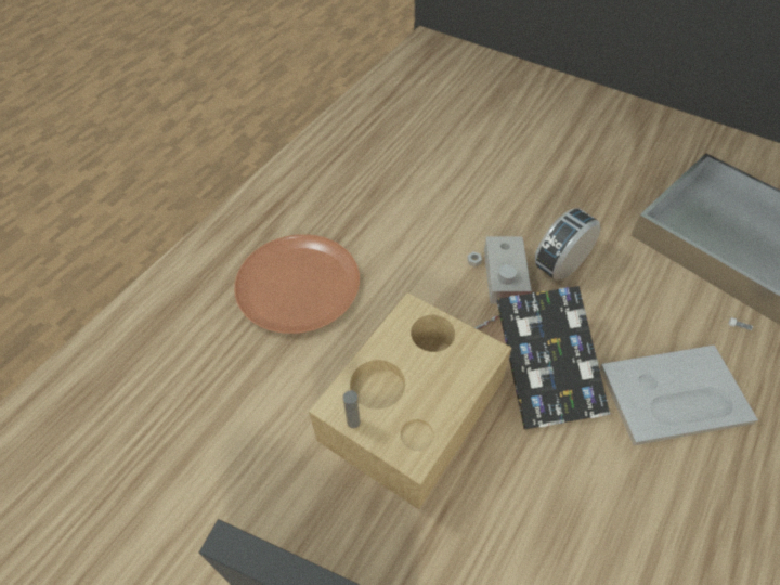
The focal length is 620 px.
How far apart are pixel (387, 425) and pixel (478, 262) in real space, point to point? Around 27.8 cm
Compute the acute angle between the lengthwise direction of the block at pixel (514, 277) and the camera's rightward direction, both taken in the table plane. Around 89 deg
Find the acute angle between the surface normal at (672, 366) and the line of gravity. Around 0 deg
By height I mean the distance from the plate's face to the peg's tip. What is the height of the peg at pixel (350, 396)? Around 5.0 cm
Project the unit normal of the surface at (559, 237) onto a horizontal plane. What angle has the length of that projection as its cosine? Around 51 deg
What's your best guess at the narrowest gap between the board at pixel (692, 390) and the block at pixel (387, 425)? Around 11.0 cm
